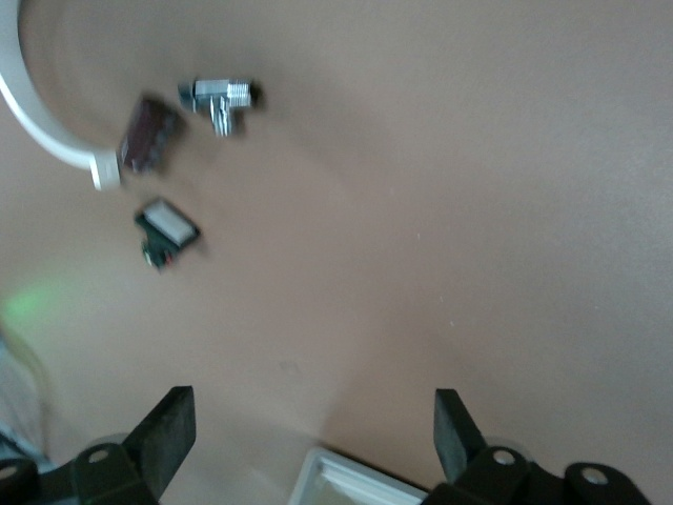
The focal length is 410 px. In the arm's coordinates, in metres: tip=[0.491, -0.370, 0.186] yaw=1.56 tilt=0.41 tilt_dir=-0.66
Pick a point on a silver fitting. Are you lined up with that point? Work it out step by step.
Silver fitting: at (225, 95)
Going straight down, the gripper lands at: (386, 239)
Error right in the image ~ -0.118 m
Error up in the image ~ 0.114 m
Image right, in the arm's axes = (cos(yaw), sin(yaw)) = (cos(1.56), sin(1.56)) = (0.011, 1.000)
Image up, in the arm's axes = (-sin(yaw), cos(yaw)) = (-1.000, 0.011)
Move = error right * image right + error up * image up = -0.118 * (0.011, 1.000) + 0.114 * (-1.000, 0.011) = (-0.115, -0.117) m
Goal = tip + move = (0.491, -0.370) + (-0.115, -0.117) = (0.376, -0.487) m
Length of the move = sqrt((-0.115)**2 + (-0.117)**2) = 0.164 m
Lined up (within 0.02 m)? 0.164 >= 0.02, so no
